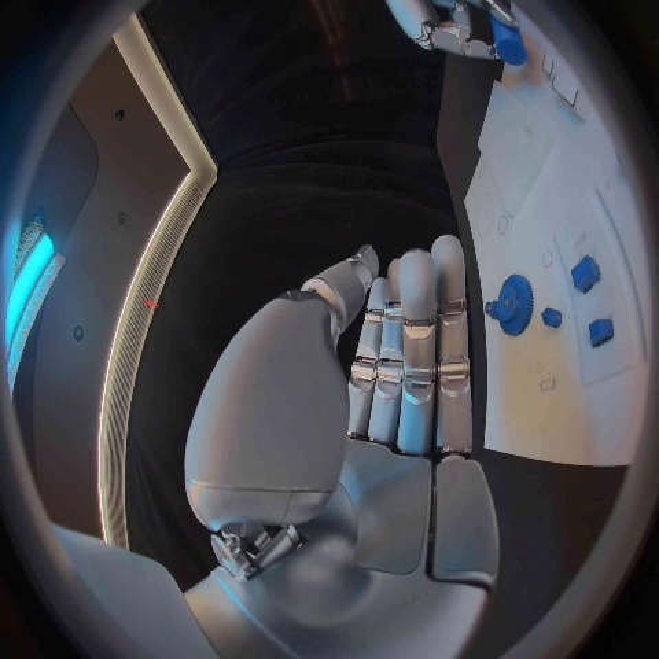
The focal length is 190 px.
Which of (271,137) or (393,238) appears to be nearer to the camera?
(393,238)

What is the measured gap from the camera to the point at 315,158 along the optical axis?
926mm

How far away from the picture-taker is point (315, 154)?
0.94 m

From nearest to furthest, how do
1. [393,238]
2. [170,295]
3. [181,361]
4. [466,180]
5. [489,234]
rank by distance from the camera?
[489,234] → [466,180] → [393,238] → [181,361] → [170,295]

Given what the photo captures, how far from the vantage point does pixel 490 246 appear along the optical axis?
0.727 feet

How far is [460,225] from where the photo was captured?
34.5 cm

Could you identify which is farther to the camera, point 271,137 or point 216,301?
point 271,137

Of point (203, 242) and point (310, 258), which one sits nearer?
point (310, 258)

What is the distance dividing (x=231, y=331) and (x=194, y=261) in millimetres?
696

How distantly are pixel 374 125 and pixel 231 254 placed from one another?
3.288 ft

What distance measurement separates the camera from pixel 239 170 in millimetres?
1265

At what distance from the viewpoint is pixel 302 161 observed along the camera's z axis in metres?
0.96

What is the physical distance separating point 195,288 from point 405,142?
1375 millimetres

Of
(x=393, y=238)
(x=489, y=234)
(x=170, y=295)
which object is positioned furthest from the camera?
(x=170, y=295)

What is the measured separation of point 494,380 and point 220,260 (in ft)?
3.86

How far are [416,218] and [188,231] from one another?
5.641ft

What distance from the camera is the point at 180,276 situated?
1040 millimetres

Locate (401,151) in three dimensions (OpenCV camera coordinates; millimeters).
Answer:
(356, -724, 743)

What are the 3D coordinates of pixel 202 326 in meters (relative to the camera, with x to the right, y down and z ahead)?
(-0.652, -0.011, 0.805)

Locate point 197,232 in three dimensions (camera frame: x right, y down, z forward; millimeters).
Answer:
(-1059, -605, 1159)

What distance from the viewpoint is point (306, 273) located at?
0.69 meters

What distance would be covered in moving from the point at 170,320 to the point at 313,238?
1006mm

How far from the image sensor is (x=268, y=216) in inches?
34.62
